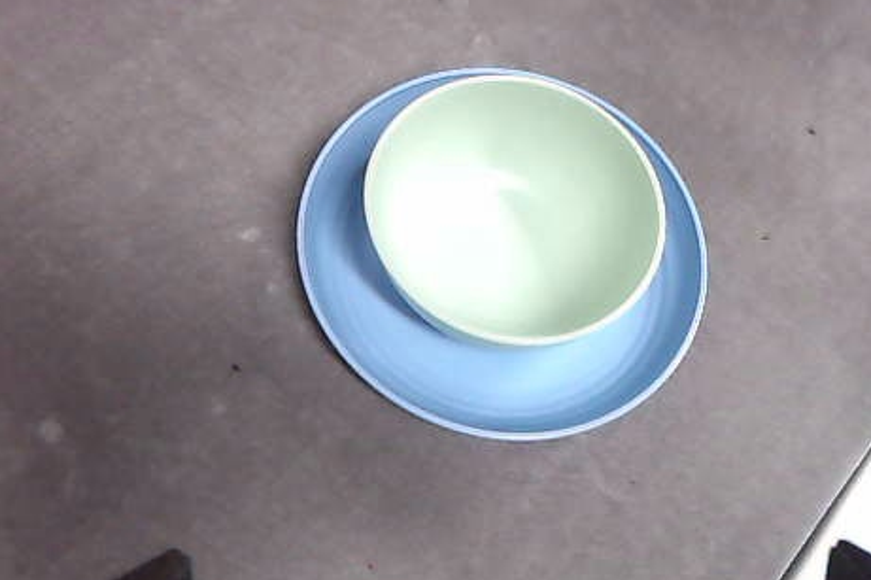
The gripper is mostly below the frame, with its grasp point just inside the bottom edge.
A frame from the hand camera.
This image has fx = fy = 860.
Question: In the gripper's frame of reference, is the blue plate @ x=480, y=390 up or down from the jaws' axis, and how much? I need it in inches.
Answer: The gripper should go 3.3 inches down.

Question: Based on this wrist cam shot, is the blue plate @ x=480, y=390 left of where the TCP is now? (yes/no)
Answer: yes

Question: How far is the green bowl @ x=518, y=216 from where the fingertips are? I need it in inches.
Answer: 13.2 inches.

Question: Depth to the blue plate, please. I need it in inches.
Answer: The blue plate sits about 16.1 inches away.

